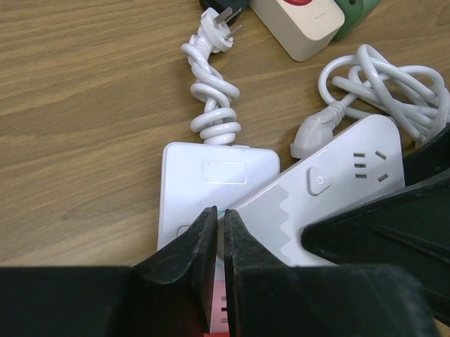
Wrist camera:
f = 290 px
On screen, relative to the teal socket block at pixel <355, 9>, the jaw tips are lower.
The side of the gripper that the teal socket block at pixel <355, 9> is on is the right.
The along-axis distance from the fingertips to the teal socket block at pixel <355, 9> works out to 6.7 inches.
